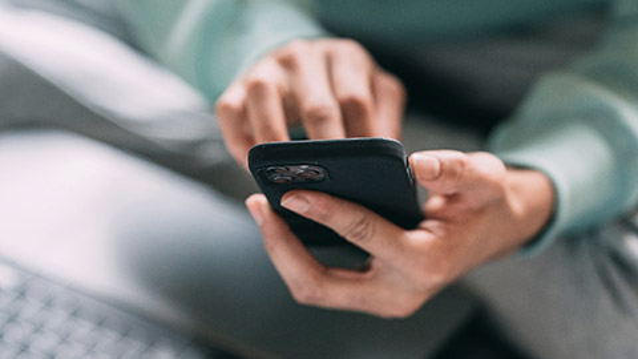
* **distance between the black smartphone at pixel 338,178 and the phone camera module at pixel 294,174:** 2.0 cm
